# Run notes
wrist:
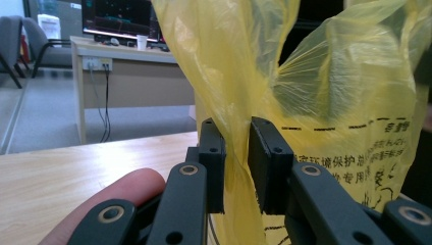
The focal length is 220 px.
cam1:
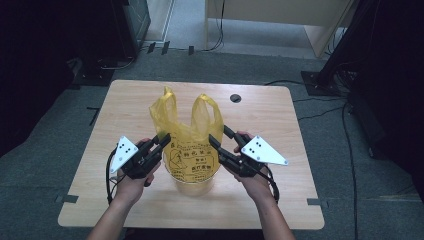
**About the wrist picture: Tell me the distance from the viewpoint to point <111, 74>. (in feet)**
4.8 ft

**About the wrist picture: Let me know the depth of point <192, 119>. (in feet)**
8.1 ft

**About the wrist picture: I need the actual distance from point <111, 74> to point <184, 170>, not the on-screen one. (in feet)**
5.2 ft

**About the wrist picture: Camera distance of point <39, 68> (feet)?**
11.1 ft

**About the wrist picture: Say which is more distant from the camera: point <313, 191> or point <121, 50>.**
point <121, 50>

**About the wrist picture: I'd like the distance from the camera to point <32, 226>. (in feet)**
0.9 ft

